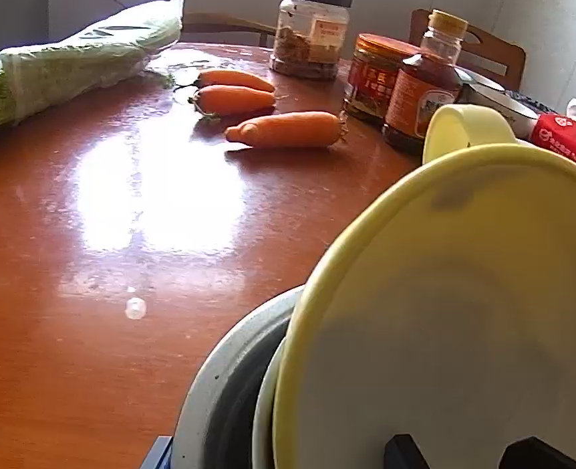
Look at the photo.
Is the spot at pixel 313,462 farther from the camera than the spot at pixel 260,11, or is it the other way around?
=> the spot at pixel 260,11
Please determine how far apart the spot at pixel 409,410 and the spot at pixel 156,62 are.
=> 60.4 centimetres
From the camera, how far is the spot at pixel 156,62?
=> 56.2 centimetres
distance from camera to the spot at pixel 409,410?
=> 9.7 centimetres
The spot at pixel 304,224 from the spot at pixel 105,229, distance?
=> 12.7 centimetres
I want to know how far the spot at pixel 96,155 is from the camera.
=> 31.2 centimetres
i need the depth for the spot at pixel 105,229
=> 23.8 centimetres
